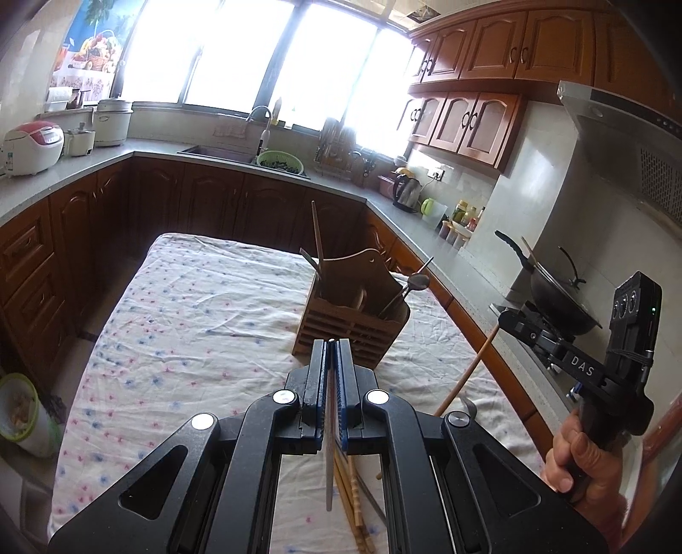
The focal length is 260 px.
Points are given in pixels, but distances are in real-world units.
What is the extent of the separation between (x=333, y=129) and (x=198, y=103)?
1129 millimetres

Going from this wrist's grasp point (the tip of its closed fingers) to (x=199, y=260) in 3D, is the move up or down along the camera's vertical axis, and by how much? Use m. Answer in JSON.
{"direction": "up", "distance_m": 0.078}

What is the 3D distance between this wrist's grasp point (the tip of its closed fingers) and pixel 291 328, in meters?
0.342

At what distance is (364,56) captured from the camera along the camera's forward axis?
158.7 cm

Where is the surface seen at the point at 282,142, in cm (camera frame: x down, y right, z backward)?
(-99.2, -32.8, -170.3)

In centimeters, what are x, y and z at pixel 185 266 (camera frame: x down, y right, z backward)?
(-2.8, -30.1, -50.0)

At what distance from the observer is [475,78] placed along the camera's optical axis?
0.866 meters

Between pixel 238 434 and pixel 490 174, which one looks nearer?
pixel 238 434

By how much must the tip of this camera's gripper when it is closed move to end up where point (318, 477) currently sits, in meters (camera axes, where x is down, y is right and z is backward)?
(0.200, -0.011, -0.118)

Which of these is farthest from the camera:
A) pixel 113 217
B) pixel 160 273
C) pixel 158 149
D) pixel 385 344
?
pixel 158 149

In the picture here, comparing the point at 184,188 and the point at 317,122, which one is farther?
the point at 317,122

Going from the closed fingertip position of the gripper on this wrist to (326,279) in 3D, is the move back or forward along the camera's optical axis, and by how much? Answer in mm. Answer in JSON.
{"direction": "forward", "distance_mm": 274}

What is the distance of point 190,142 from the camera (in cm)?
156.2

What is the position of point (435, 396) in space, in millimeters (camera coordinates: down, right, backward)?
(214, 196, -419)

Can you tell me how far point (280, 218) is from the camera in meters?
1.491

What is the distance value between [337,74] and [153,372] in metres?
2.276

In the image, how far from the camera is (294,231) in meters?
1.550

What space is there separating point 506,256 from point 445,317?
0.507 m

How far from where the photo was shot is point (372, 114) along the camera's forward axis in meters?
1.889

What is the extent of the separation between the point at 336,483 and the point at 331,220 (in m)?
1.434

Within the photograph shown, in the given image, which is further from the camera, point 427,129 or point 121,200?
point 427,129

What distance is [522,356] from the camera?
0.532 m

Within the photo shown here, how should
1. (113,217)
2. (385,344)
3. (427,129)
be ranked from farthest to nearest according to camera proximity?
(427,129) > (113,217) > (385,344)

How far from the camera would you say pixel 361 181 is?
181.7 centimetres

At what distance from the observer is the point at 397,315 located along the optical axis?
0.390 metres

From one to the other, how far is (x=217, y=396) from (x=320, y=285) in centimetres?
20.9

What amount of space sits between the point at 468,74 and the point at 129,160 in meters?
1.883
